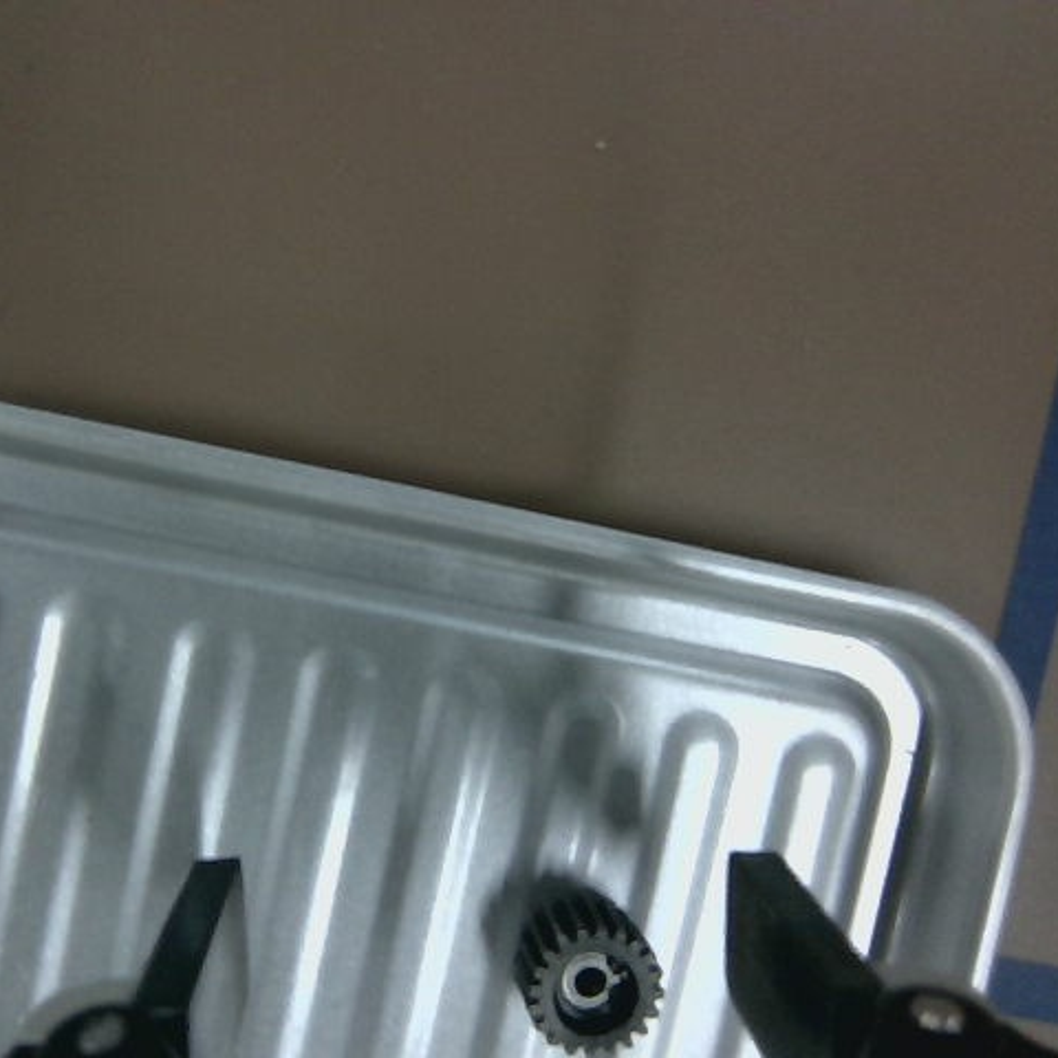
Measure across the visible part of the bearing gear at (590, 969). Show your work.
Actual size ~ 2.1 cm
Endpoints: (526, 1002), (646, 942)
Size in the image = sqrt((646 - 526)**2 + (1002 - 942)**2) = 134 px
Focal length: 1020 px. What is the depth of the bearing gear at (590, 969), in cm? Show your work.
Distance from the camera = focal length * actual size / size in the image = 1020 * 2.1 / 134 = 16.0 cm
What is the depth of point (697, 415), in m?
0.17
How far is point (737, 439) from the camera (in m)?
0.17
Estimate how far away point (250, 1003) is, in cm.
16.7
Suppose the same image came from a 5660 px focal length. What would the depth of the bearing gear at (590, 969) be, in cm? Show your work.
Distance from the camera = focal length * actual size / size in the image = 5660 * 2.1 / 134 = 88.7 cm
